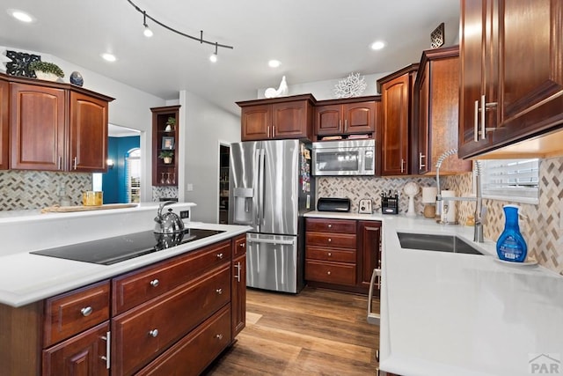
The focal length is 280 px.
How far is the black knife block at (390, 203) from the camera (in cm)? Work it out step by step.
Endpoints: (389, 190), (389, 214)
Actual size ≈ 31.7 cm
Apparent size = 214 − 190 = 24 px
Distance from the camera = focal length × actual size / apparent size = 280 × 31.7 / 24 = 369.8 cm
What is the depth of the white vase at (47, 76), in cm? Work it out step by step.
Endpoints: (35, 74), (60, 78)
Actual size ≈ 25.6 cm
Apparent size = √((60 − 35)² + (78 − 74)²) = 25 px
Distance from the camera = focal length × actual size / apparent size = 280 × 25.6 / 25 = 286.7 cm
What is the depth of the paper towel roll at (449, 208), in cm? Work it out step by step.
Endpoints: (448, 190), (449, 223)
Actual size ≈ 30.7 cm
Apparent size = √((449 − 448)² + (223 − 190)²) = 33 px
Distance from the camera = focal length × actual size / apparent size = 280 × 30.7 / 33 = 260.5 cm
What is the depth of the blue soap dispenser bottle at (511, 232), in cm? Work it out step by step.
Endpoints: (511, 204), (511, 261)
Actual size ≈ 25.9 cm
Apparent size = 261 − 204 = 57 px
Distance from the camera = focal length × actual size / apparent size = 280 × 25.9 / 57 = 127.2 cm
